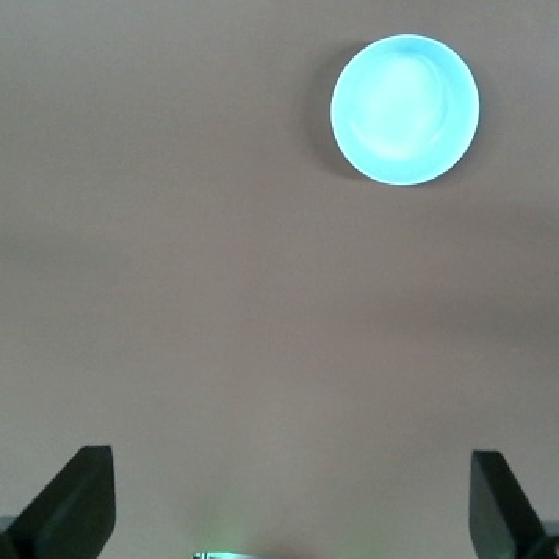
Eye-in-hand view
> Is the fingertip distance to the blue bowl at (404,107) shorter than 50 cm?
Yep.
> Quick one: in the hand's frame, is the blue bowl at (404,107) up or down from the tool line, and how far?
13.5 cm up.
